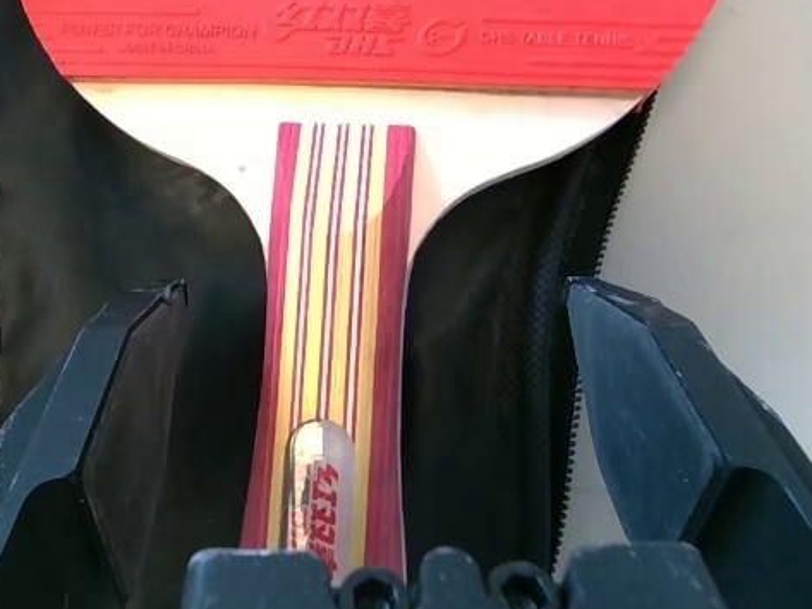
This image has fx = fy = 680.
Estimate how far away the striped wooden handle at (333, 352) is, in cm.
11.7
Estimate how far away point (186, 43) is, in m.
0.13
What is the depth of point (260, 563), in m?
0.06
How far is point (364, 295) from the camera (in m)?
0.11
